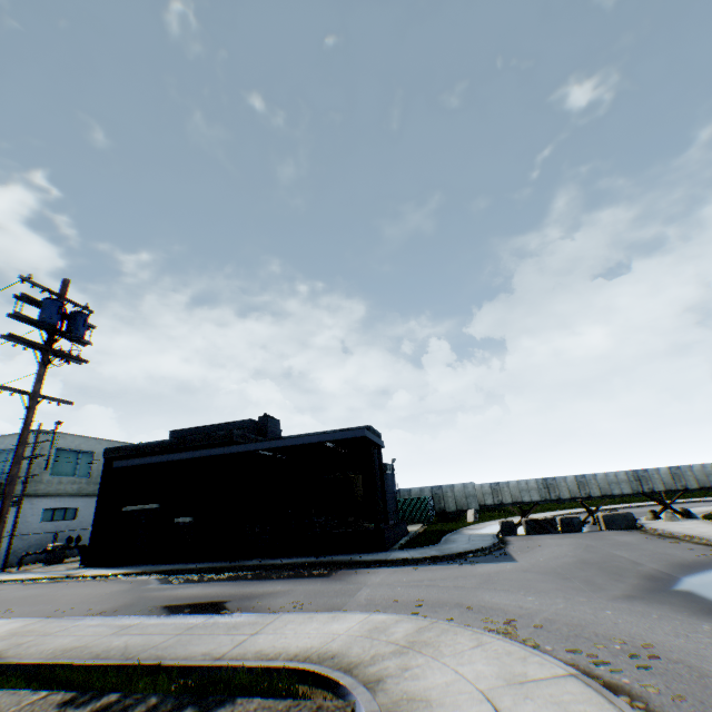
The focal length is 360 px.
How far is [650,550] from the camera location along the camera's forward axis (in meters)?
13.6

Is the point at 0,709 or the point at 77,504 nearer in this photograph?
the point at 0,709

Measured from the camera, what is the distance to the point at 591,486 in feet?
155

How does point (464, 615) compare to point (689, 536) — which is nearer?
point (464, 615)

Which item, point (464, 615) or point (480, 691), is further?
point (464, 615)

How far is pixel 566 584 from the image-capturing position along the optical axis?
990cm

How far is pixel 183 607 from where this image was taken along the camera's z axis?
11.0 metres

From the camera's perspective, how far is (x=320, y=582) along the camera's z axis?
12945 millimetres

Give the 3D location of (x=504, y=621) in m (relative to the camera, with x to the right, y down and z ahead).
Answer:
(3.14, 5.60, 7.52)

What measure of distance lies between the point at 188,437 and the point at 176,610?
44.0 ft

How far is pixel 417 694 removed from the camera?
15.2 feet

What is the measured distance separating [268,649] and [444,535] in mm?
19328

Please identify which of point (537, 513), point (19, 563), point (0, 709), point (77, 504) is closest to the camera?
point (0, 709)

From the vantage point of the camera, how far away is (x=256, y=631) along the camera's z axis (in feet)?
25.1

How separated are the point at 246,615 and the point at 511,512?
35.7 m

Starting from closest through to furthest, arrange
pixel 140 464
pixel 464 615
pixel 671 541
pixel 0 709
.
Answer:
pixel 0 709 → pixel 464 615 → pixel 671 541 → pixel 140 464

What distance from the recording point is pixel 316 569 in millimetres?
15711

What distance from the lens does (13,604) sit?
1374cm

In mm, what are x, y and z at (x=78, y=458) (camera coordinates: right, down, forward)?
(-22635, 8392, 29031)

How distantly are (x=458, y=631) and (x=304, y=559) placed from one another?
505 inches

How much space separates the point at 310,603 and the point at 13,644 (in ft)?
22.5

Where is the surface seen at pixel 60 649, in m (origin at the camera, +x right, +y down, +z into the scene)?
(-6.30, 6.25, 7.59)

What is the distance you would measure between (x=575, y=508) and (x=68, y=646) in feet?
134
